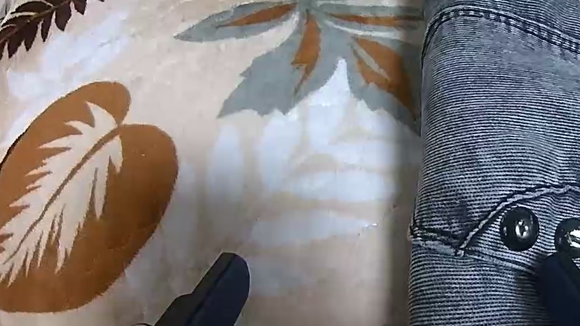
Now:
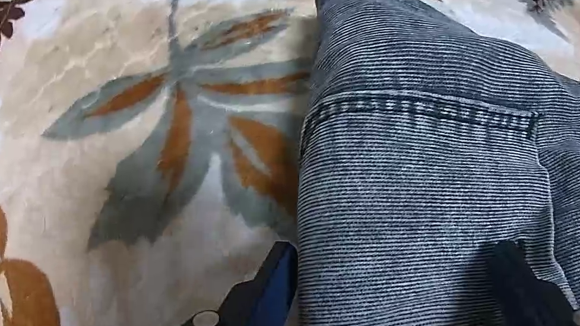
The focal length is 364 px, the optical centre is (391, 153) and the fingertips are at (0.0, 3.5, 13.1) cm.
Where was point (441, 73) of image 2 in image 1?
[526, 6]
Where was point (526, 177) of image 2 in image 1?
out of view
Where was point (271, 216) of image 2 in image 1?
[388, 104]
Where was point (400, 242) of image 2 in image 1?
[504, 92]
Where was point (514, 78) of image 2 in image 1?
[578, 20]
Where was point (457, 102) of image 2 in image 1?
[538, 25]
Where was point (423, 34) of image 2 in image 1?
out of view
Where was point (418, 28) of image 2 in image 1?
out of view
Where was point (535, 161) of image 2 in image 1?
out of view
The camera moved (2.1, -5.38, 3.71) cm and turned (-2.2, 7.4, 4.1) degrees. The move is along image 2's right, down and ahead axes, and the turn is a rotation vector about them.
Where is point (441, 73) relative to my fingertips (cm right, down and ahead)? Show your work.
Match in image 1: (526, 6)
Lens distortion: too large to triangulate
Depth ≈ 12.3 cm
Right of the camera = (x − centre x) × depth ÷ focal length = (441 − 391) × 12.3 ÷ 364 = 1.7 cm
Down from the camera = (y − centre y) × depth ÷ focal length = (73 − 153) × 12.3 ÷ 364 = -2.7 cm
Offset = (right, down, depth) − fingertips = (1.7, -2.7, 12.3) − (0.0, 3.5, 13.1) = (1.7, -6.2, -0.8) cm
If I closed now, would that point be between the fingertips? no
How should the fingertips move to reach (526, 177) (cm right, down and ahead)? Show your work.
Match in image 1: out of view, so can't triangulate
Depth ≈ 11.8 cm
Right of the camera ≈ 4.6 cm
Down from the camera ≈ 0.8 cm
Offset = (right, down, depth) − fingertips = (4.6, 0.8, 11.8) − (0.0, 3.5, 13.1) = (4.6, -2.7, -1.3) cm
If I closed now, would that point be between the fingertips? no
